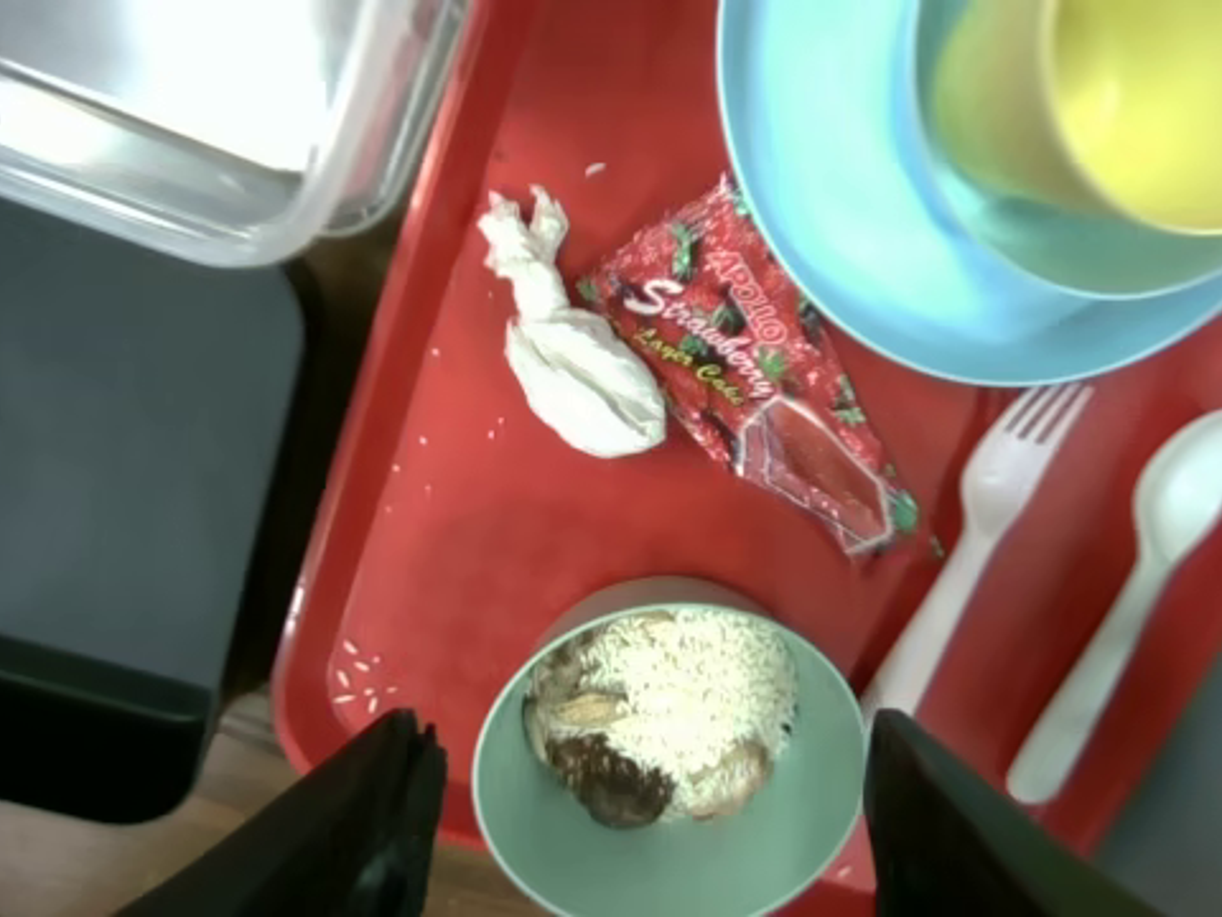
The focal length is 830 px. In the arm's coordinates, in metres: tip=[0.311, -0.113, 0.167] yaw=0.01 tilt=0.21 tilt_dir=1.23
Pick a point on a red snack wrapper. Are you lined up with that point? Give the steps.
Red snack wrapper: at (693, 294)
Going straight down, the gripper lands at: (613, 443)
Offset right in the image ≈ 0.024 m
Offset up in the image ≈ 0.042 m
Image right, in the arm's axes = (cos(yaw), sin(yaw)) = (cos(0.01), sin(0.01)) = (1.000, 0.010)
Image up, in the arm's axes = (-sin(yaw), cos(yaw)) = (-0.010, 1.000)
Move = offset right × image right + offset up × image up = 0.024 × (1.000, 0.010) + 0.042 × (-0.010, 1.000) = (0.024, 0.042) m
Target = tip + move = (0.311, -0.113) + (0.024, 0.042) = (0.335, -0.071) m
Distance to move = √(0.024² + 0.042²) = 0.048 m
Lined up (within 0.02 m)? 0.048 ≥ 0.02, so no
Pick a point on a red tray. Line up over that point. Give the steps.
Red tray: at (479, 523)
Going straight down, the gripper lands at: (613, 443)
Offset right in the image ≈ -0.043 m
Offset up in the image ≈ -0.032 m
Image right, in the arm's axes = (cos(yaw), sin(yaw)) = (cos(0.01), sin(0.01)) = (1.000, 0.010)
Image up, in the arm's axes = (-sin(yaw), cos(yaw)) = (-0.010, 1.000)
Move = offset right × image right + offset up × image up = -0.043 × (1.000, 0.010) + (-0.032) × (-0.010, 1.000) = (-0.043, -0.032) m
Target = tip + move = (0.311, -0.113) + (-0.043, -0.032) = (0.268, -0.145) m
Distance to move = √((-0.043)² + (-0.032)²) = 0.054 m
Lined up already (within 0.02 m)? 0.054 ≥ 0.02, so no
